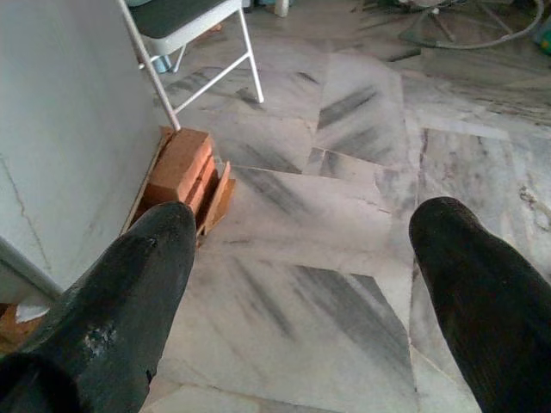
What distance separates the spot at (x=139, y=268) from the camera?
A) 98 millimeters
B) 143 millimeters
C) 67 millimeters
C
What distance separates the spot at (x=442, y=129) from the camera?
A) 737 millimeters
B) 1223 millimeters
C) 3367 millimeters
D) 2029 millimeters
B
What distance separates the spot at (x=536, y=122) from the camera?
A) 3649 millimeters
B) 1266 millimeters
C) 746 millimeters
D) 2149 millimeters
B
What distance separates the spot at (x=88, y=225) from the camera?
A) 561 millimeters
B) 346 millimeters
A
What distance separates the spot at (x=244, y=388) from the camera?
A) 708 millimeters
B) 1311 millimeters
A
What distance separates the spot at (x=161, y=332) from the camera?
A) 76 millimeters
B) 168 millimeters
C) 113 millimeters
A
